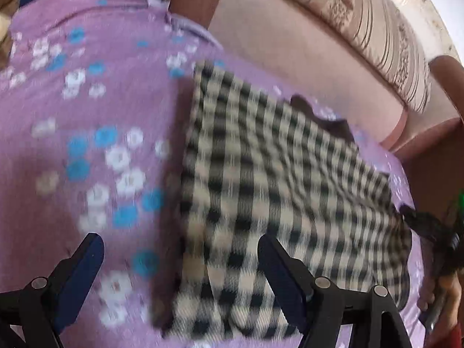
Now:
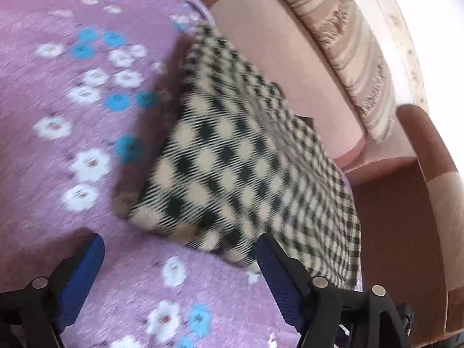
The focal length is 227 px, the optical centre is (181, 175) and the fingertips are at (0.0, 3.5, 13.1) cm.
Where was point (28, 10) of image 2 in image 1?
[12, 139]
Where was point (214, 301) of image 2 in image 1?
out of view
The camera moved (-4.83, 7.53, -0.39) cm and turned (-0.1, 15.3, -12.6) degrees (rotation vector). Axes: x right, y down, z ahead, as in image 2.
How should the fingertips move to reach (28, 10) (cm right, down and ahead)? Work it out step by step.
Same point in image 1: (12, 139)
Lens distortion: too large to triangulate
Depth by eye: about 12.8 cm
Right of the camera: about -14.0 cm
Down from the camera: about -15.1 cm
Offset = (right, down, depth) - fingertips = (-14.0, -15.1, 12.8) - (0.0, 3.5, 13.1) = (-14.0, -18.6, -0.3) cm
Between the fingers? no
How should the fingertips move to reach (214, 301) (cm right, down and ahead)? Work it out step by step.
Same point in image 1: out of view, so can't triangulate
Depth by eye: about 15.0 cm
Right of the camera: about 2.5 cm
Down from the camera: about 9.5 cm
Offset = (right, down, depth) - fingertips = (2.5, 9.5, 15.0) - (0.0, 3.5, 13.1) = (2.5, 6.0, 1.9) cm
Between the fingers? no
